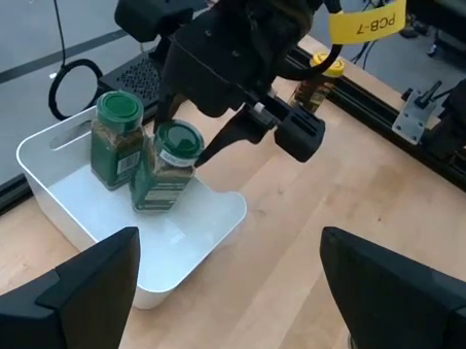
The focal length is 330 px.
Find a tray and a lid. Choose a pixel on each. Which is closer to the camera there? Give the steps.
Tray: pixel (88, 211), depth ≈ 36.6 cm
Lid: pixel (118, 103), depth ≈ 32.0 cm
Compare the depths: 32.0 < 36.6
Answer: lid
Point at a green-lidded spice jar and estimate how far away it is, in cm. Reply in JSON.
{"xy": [116, 140], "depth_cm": 32.5}
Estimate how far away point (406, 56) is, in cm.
283.5
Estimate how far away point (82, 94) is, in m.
1.604
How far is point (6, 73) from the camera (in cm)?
159.7
